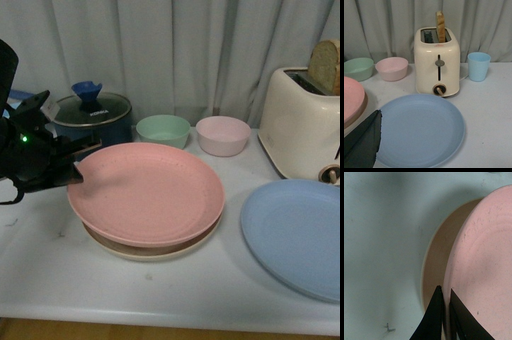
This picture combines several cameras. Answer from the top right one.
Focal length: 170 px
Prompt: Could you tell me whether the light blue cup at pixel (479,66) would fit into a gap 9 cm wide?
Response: Yes.

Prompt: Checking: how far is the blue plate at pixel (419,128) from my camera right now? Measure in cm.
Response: 41.8 cm.

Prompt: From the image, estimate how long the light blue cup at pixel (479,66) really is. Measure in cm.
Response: 10.5 cm.

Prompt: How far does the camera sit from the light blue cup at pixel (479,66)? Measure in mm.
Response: 560 mm.

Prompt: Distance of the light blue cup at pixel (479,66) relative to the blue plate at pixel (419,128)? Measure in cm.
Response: 28.3 cm.

